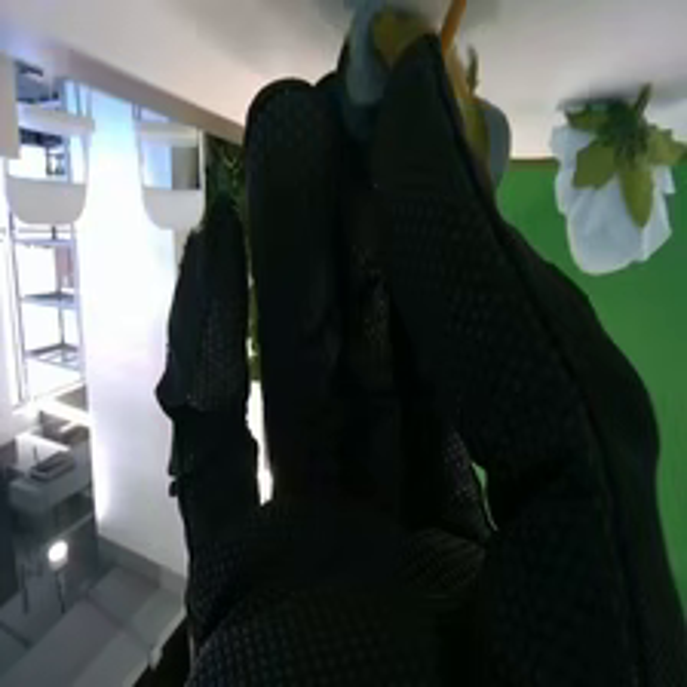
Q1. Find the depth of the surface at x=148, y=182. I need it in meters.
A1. roughly 2.50 m

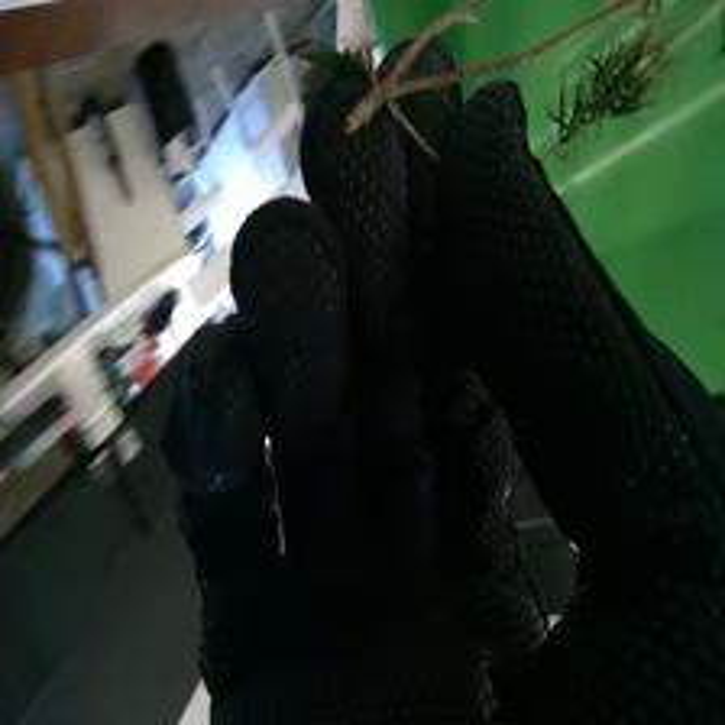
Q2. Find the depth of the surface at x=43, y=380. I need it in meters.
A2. roughly 0.57 m

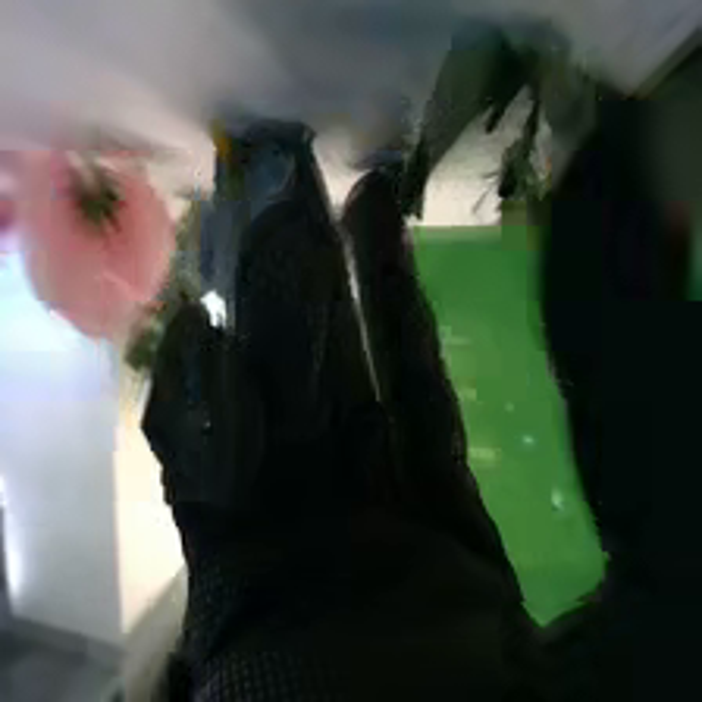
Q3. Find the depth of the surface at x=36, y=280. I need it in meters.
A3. roughly 0.12 m

